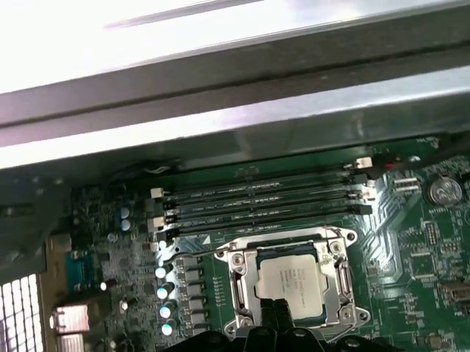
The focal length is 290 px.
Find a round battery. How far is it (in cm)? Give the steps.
Location: (442, 191)
Edge pixels: (442, 175), (442, 206)
Span in pixels = 206 - 175 = 31 px
Real span ≈ 2.1 cm
Distance = focal length * real span / span in pixels = 290 * 2.1 / 31 = 19.6 cm
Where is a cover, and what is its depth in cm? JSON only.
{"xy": [339, 275], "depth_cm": 19.9}
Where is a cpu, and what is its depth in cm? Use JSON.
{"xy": [293, 280], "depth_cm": 20.0}
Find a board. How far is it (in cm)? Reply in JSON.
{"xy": [433, 257], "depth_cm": 20.0}
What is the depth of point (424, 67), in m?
0.063
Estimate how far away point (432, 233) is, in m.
0.201
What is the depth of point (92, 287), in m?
0.222
